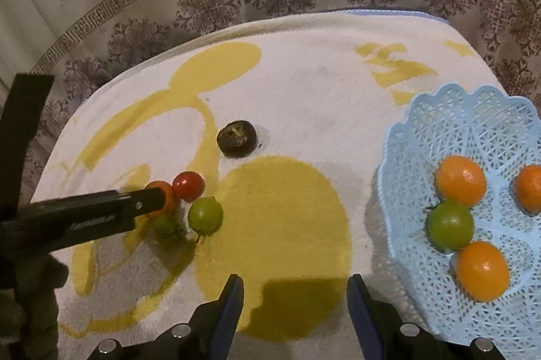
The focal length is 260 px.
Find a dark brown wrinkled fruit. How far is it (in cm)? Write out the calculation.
Location: (238, 138)
Opposite edges: (219, 148), (255, 130)
Size in pixels = sqrt((255 - 219)^2 + (148 - 130)^2) = 40 px
Actual size ≈ 3.8 cm
Distance = focal length * actual size / size in pixels = 260 * 3.8 / 40 = 24.7 cm
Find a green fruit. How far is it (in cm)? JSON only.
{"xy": [449, 222], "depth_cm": 14.4}
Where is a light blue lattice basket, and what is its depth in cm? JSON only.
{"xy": [438, 131], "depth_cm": 17.3}
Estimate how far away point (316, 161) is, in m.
0.22
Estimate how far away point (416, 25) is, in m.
0.27
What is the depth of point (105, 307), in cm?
20.8
